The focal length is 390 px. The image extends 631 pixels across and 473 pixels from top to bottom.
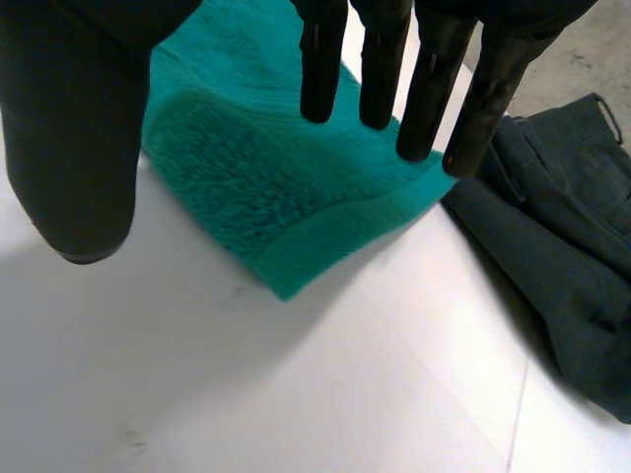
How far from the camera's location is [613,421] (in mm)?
242

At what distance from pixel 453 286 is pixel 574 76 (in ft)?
1.623

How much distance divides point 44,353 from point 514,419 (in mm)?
202

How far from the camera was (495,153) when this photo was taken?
0.259 metres

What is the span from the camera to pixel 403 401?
6.22 inches

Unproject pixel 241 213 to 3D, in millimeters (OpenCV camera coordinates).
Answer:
(-28, -8, 155)

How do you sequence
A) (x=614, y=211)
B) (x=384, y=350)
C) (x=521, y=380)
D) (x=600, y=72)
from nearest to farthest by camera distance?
1. (x=384, y=350)
2. (x=521, y=380)
3. (x=614, y=211)
4. (x=600, y=72)

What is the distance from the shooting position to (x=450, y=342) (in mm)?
195

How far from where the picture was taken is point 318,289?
0.521ft

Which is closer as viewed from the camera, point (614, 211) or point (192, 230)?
point (192, 230)

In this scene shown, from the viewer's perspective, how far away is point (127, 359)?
107mm

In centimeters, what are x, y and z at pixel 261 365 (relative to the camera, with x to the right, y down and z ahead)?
(-1.7, 4.4, 13.0)

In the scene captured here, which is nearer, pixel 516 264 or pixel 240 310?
pixel 240 310

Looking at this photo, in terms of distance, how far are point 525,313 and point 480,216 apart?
0.066 m

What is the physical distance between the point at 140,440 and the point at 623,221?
33.3 centimetres

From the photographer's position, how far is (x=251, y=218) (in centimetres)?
15.7

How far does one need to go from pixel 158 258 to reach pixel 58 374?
0.043 metres

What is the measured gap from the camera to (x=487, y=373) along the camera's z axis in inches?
7.80

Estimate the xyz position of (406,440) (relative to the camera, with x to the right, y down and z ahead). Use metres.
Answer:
(0.037, 0.081, 0.150)

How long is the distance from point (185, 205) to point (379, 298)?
0.095 metres

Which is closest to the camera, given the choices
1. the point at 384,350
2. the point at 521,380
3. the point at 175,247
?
the point at 175,247

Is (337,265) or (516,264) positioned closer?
(337,265)

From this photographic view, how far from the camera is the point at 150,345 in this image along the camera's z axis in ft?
0.368
